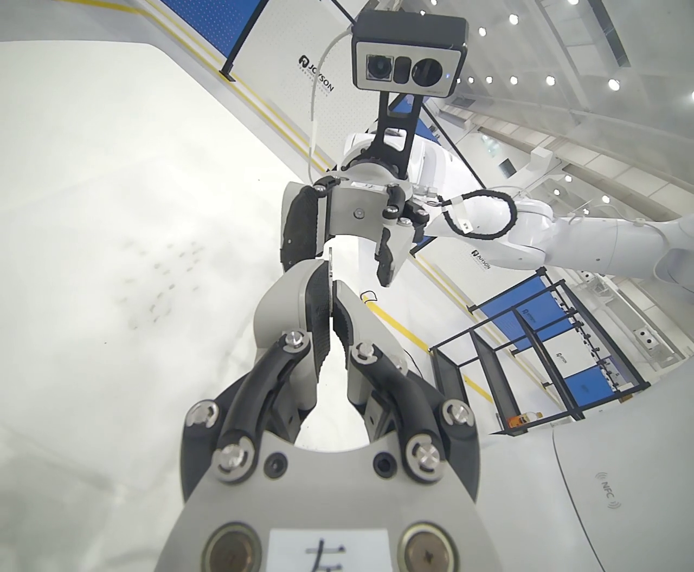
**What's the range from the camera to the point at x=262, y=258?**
14.5 in.

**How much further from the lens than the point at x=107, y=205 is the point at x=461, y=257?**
133.0 in.

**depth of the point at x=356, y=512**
2.1 in.

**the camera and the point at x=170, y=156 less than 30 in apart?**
Yes.

